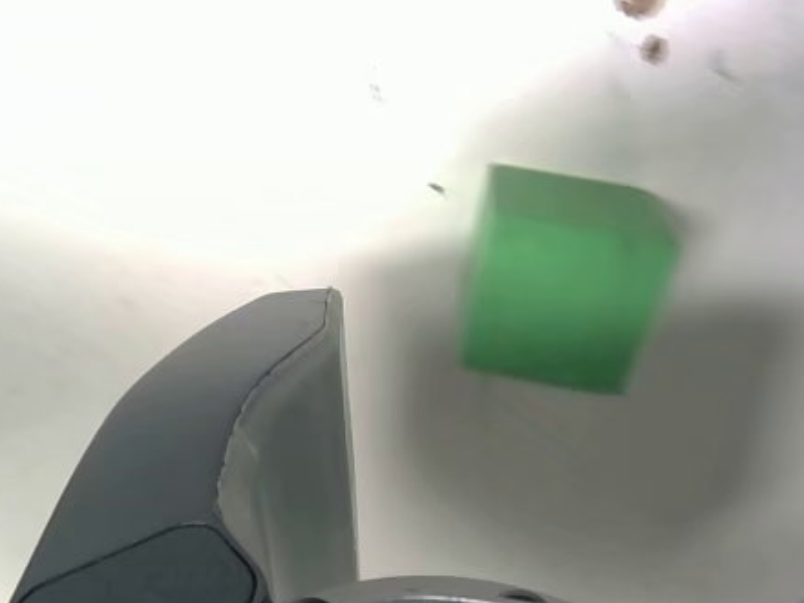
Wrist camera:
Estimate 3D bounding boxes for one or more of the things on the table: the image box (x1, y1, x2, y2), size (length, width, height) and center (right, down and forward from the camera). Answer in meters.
- green cube: [462, 164, 678, 393], [0.042, 0.041, 0.038], [0.037, -0.007, 0.183] m

